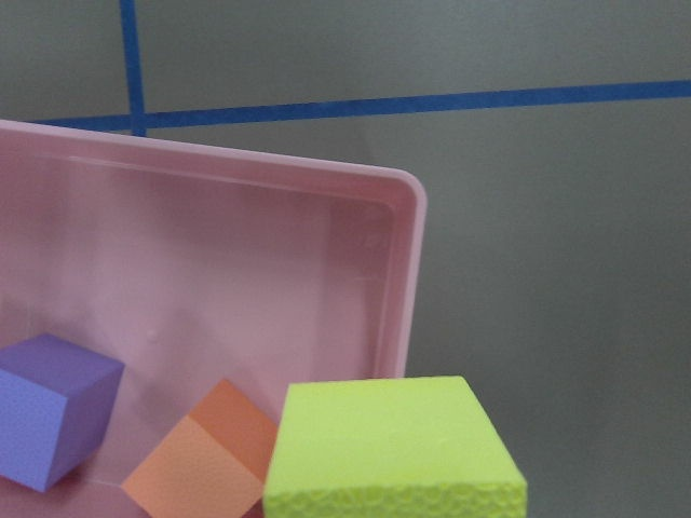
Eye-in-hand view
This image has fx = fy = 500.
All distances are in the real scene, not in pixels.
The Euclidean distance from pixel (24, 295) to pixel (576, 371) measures 373 millimeters.
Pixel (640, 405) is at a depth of 316 millimeters.
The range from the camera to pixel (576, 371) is 318 millimeters.
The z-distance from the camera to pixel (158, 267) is 333 millimeters.
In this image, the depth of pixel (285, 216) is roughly 324 millimeters.
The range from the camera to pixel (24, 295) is 343 millimeters.
